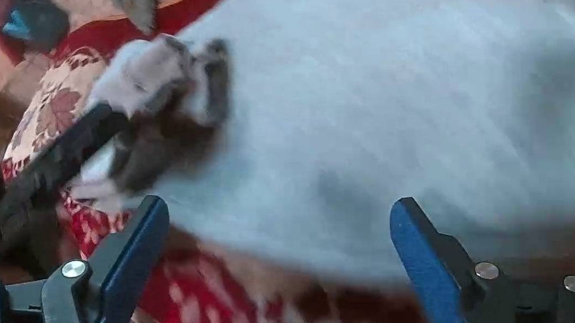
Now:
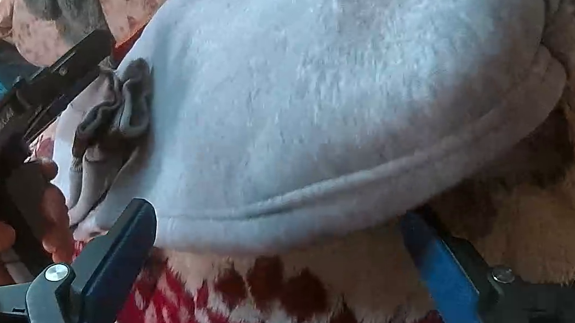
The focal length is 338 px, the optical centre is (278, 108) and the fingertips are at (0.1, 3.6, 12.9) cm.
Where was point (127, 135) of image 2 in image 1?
[200, 123]
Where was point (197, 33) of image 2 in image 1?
[298, 32]
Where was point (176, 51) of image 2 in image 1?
[266, 43]
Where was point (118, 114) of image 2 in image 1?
[189, 96]
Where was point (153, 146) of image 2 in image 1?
[224, 141]
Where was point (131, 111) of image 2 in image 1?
[208, 98]
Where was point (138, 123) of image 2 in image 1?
[212, 112]
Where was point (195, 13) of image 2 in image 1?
[297, 8]
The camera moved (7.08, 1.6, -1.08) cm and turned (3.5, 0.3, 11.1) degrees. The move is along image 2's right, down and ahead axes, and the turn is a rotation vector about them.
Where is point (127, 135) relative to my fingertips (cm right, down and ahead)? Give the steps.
In image 1: (200, 123)
Lens distortion: too large to triangulate
Estimated depth: about 26.9 cm
Right of the camera: about -13.0 cm
Down from the camera: about 2.3 cm
Offset = (right, down, depth) - fingertips = (-13.0, 2.3, 26.9) - (0.1, 3.6, 12.9) = (-13.1, -1.3, 14.0) cm
Between the fingers? no
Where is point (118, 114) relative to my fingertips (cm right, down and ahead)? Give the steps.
In image 1: (189, 96)
Lens distortion: too large to triangulate
Estimated depth: about 28.1 cm
Right of the camera: about -14.4 cm
Down from the camera: about 0.5 cm
Offset = (right, down, depth) - fingertips = (-14.4, 0.5, 28.1) - (0.1, 3.6, 12.9) = (-14.5, -3.1, 15.2) cm
Between the fingers? no
